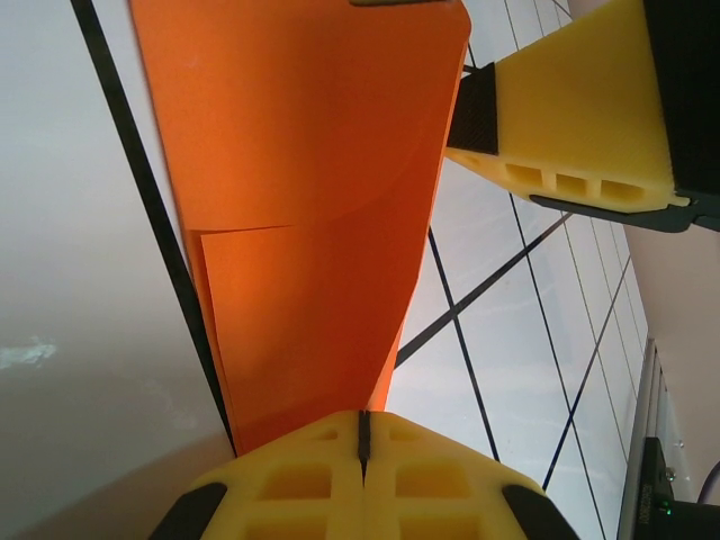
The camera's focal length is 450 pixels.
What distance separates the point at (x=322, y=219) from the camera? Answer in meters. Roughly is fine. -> approximately 0.11 m
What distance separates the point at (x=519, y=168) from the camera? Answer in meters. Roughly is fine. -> approximately 0.12 m
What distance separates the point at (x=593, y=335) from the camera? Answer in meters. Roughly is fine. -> approximately 0.33 m
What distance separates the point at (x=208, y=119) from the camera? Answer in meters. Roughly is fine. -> approximately 0.09 m
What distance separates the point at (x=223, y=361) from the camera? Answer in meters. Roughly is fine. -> approximately 0.09 m
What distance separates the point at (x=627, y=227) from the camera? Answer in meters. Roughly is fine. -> approximately 0.57 m
